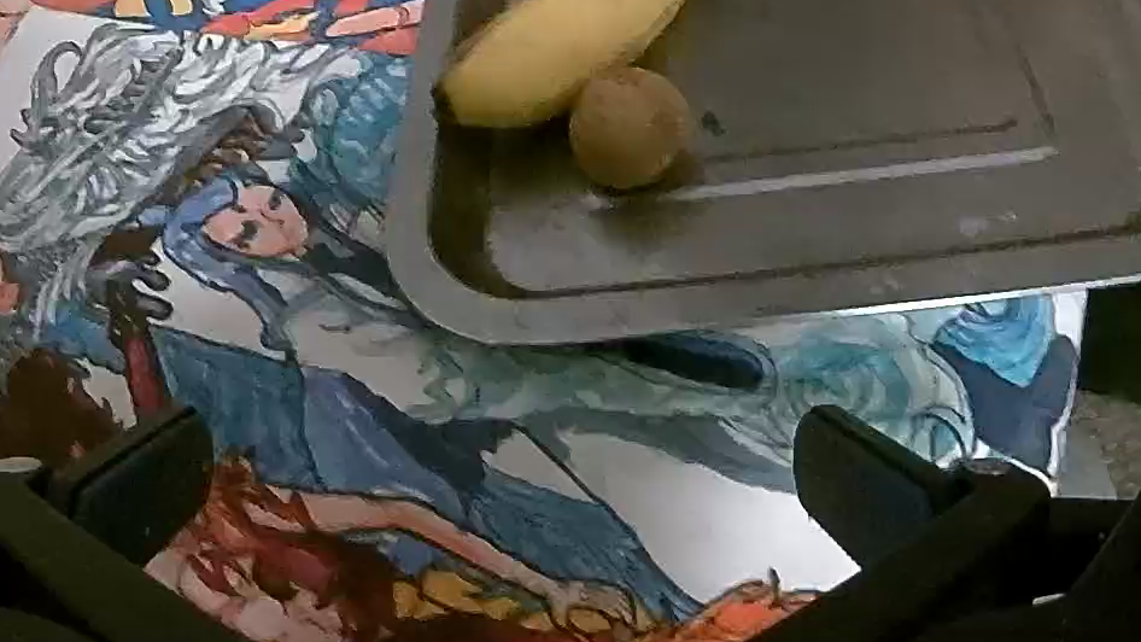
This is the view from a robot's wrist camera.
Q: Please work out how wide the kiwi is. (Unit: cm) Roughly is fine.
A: 3
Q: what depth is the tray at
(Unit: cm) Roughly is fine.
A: 20
